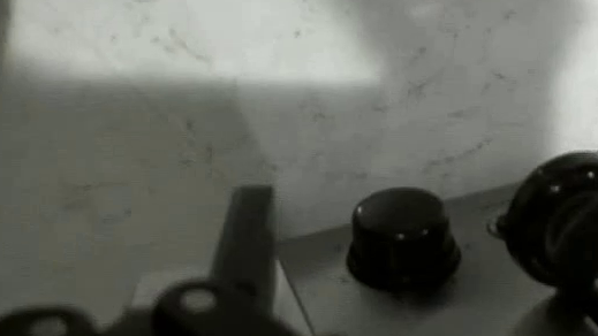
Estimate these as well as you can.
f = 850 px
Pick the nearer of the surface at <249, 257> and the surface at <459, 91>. the surface at <249, 257>
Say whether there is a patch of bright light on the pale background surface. Yes, a bright patch of light falls on the pale surface at the back.
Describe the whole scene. The image is dim, blurry and almost colourless, showing glossy black rounded objects on a grey surface in front of a pale, marbled backdrop. A dark upright bar and other dark rounded parts, possibly belonging to the gripper, appear toward the lower left. Bright light falls across parts of the backdrop.
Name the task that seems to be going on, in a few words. Possibly reaching for or turning a knob.
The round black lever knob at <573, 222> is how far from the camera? 0.190 m
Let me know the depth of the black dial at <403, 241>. 0.211 m
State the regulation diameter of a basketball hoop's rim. A regulation basketball rim is 18 inches, or about 46 centimetres, across on the inside.
